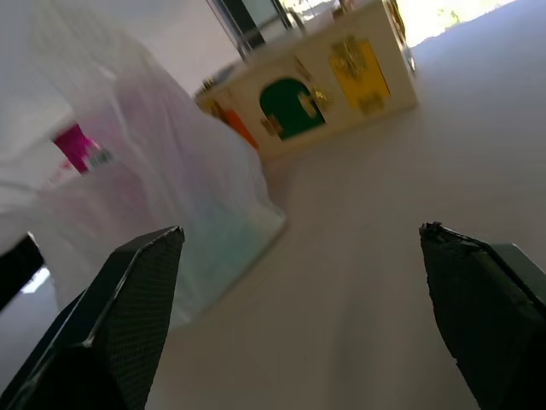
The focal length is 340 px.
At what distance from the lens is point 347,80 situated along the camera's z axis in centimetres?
38.7

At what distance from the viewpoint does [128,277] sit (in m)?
0.068

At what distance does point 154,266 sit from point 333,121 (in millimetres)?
380

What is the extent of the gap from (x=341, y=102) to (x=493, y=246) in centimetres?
35.9

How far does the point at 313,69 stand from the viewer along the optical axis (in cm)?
39.3

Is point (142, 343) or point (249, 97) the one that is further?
point (249, 97)

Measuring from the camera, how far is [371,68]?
371mm

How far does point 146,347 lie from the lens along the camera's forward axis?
73 millimetres

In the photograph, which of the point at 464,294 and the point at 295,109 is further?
the point at 295,109

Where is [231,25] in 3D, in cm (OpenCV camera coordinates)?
(-9.0, -43.7, 81.4)

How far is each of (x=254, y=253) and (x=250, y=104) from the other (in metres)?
0.217

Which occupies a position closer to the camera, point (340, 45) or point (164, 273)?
point (164, 273)

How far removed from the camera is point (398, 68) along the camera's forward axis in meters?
0.363

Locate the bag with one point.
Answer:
(171, 196)

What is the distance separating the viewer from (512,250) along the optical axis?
0.072m

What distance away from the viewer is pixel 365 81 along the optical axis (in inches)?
15.00

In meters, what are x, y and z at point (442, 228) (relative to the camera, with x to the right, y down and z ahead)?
(0.048, 0.007, 0.091)

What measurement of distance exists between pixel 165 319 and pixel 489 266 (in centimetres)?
7.6
